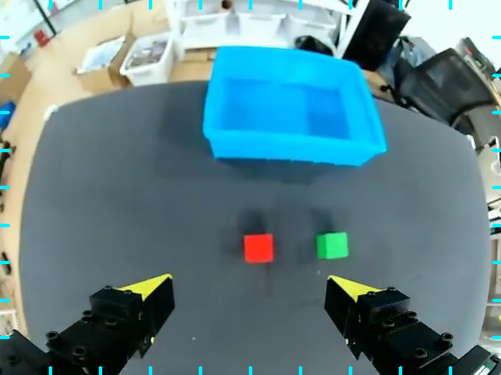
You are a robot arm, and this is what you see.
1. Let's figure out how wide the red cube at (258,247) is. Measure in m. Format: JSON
{"estimate_m": 0.033}
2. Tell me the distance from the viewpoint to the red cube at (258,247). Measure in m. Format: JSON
{"estimate_m": 0.230}
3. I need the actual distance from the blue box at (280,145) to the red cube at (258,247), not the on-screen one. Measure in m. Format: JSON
{"estimate_m": 0.121}
